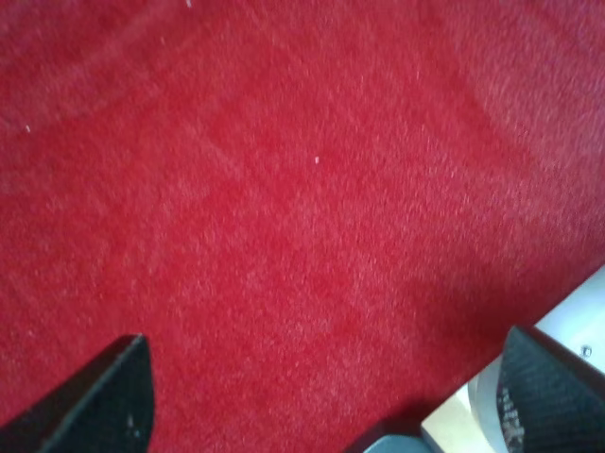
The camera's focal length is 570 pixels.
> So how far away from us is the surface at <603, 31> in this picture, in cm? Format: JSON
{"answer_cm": 29.7}
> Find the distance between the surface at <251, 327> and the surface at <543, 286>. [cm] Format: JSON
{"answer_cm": 15.4}
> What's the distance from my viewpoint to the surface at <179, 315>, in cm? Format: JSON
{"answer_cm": 31.2}
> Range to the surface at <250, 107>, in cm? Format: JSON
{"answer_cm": 31.0}
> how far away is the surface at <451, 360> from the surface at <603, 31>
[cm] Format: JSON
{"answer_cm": 18.7}
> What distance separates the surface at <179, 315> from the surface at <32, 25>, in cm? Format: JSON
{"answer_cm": 17.8}
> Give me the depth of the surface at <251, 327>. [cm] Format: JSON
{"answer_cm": 31.1}
